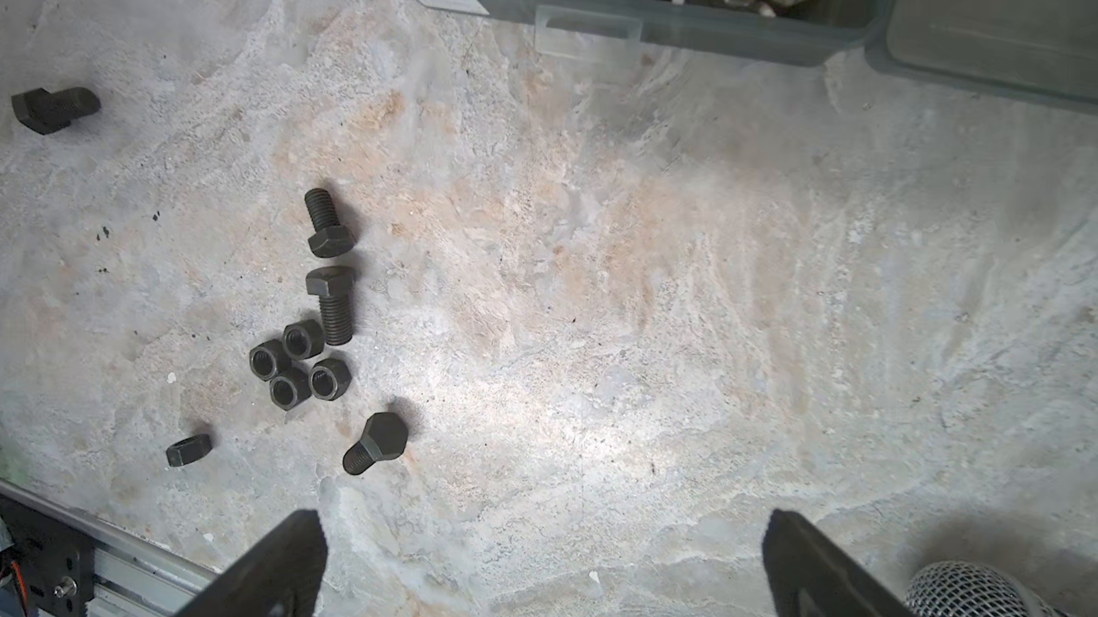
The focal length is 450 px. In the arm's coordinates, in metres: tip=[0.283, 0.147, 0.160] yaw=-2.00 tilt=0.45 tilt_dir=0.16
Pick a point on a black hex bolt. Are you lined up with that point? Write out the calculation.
Black hex bolt: pixel (382, 442)
Going straight down, the gripper lands at: (610, 350)
Error right in the image ≈ -0.125 m
Error up in the image ≈ -0.052 m
Image right, in the arm's axes = (cos(yaw), sin(yaw)) = (cos(-2.00), sin(-2.00)) = (-0.416, -0.909)
Image up, in the arm's axes = (-sin(yaw), cos(yaw)) = (0.909, -0.416)
Move = error right × image right + error up × image up = -0.125 × (-0.416, -0.909) + (-0.052) × (0.909, -0.416) = (0.005, 0.135) m
Target = tip + move = (0.283, 0.147) + (0.005, 0.135) = (0.288, 0.282) m
Distance to move = √(0.005² + 0.135²) = 0.135 m
Lined up (within 0.02 m)? 0.135 ≥ 0.02, so no
